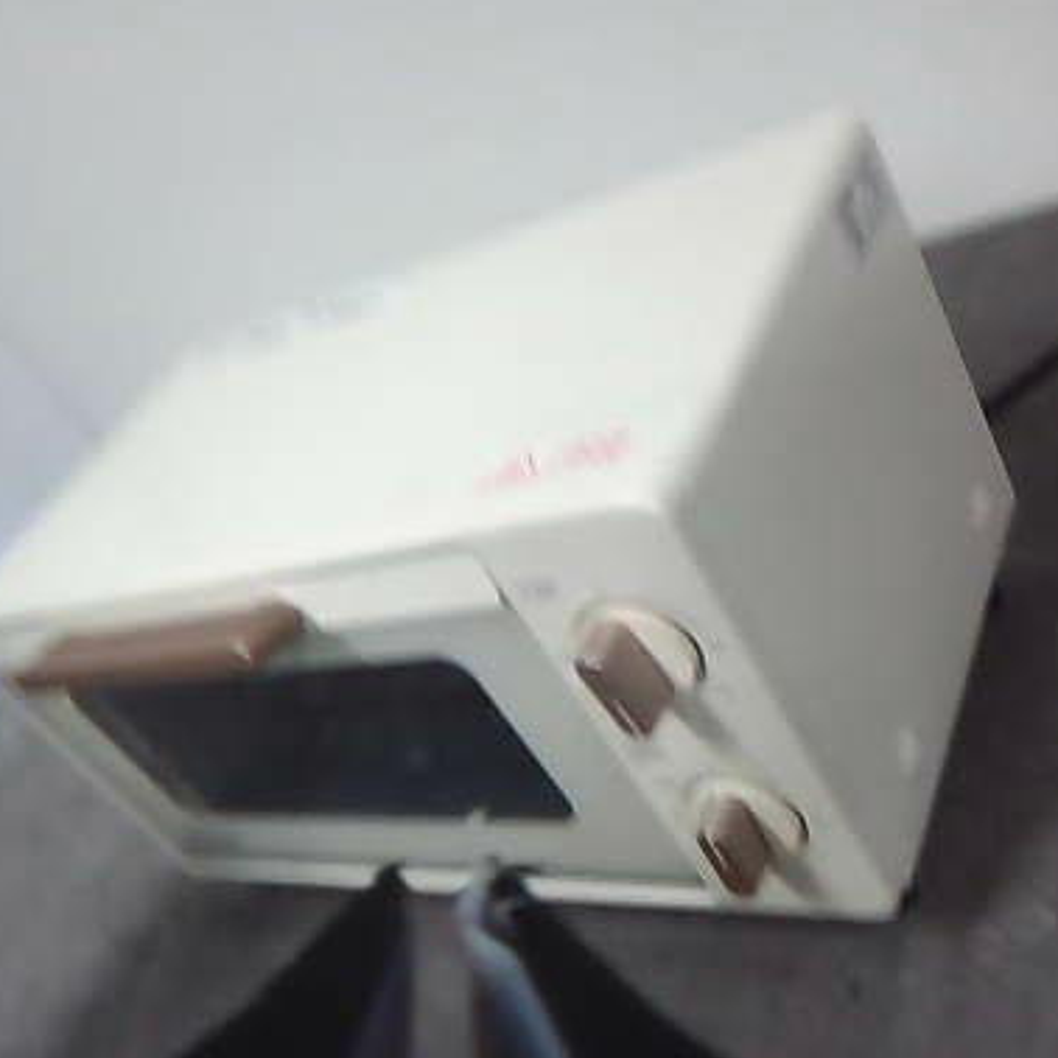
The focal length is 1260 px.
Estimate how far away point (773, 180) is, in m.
0.409
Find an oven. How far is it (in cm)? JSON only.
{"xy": [513, 544], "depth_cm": 33.9}
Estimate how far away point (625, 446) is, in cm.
33.2
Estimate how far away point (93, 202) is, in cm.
101.6
